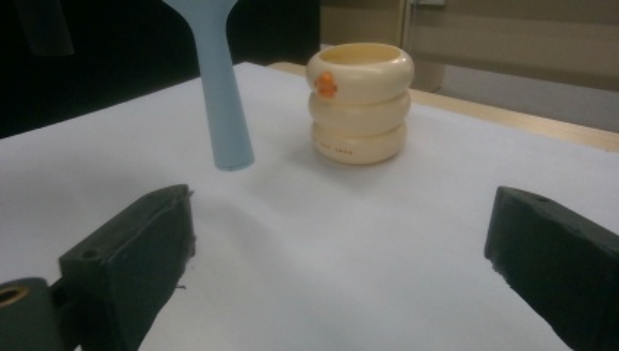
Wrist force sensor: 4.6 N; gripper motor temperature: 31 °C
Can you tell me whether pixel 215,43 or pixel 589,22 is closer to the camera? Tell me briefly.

Looks like pixel 215,43.

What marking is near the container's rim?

A small orange figure

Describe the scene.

A cream, ringed cup-like container stands on a white surface, with a light blue handle-shaped object to its left, cut off by the top of the photo. Two dark gripper fingers reach in from the left and right edges. The background is black on the left and beige and grey on the right.

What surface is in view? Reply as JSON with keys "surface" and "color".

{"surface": "flat tabletop", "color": "white"}

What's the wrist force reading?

The wrist force sensor reads 4.6 N.

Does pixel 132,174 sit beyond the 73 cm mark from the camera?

No.

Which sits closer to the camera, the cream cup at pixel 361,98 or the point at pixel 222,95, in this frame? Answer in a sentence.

Pretty sure it's the point at pixel 222,95.

